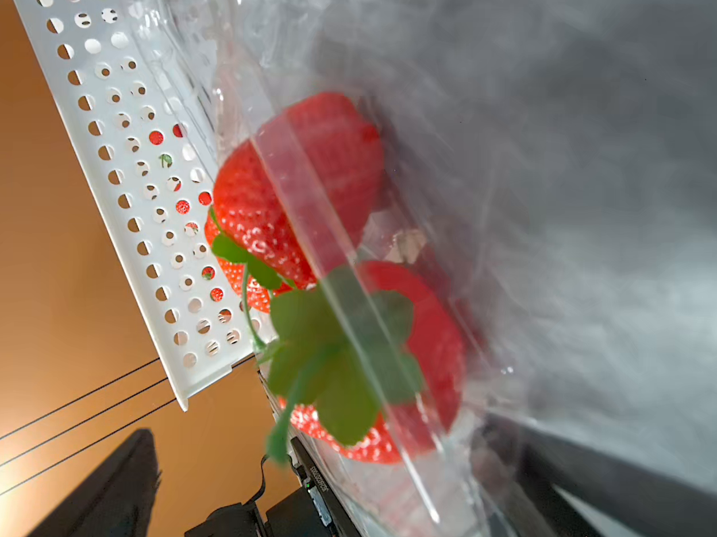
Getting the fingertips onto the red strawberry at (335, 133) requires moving zero inches right, three inches up and one inch forward.
